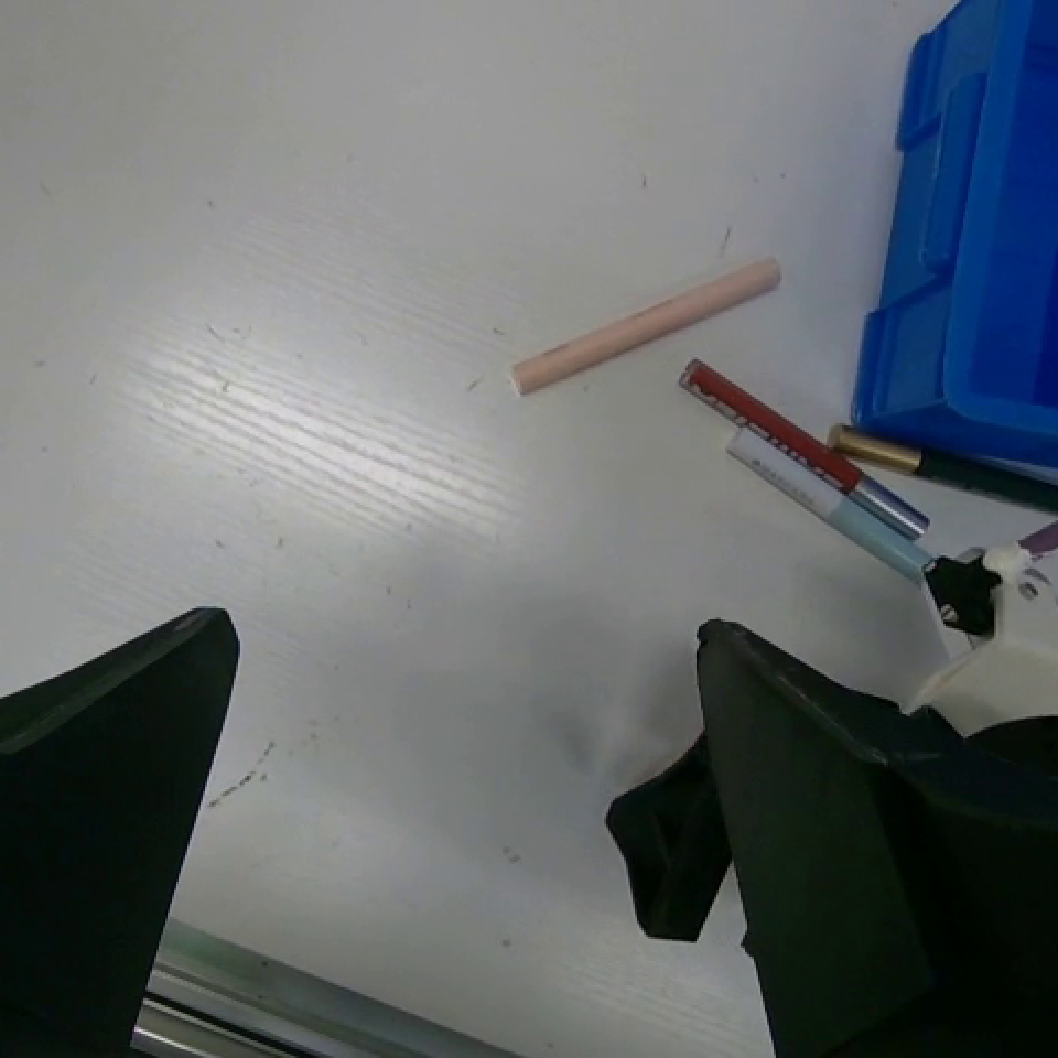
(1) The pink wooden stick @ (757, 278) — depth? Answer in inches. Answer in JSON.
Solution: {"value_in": 15.4}
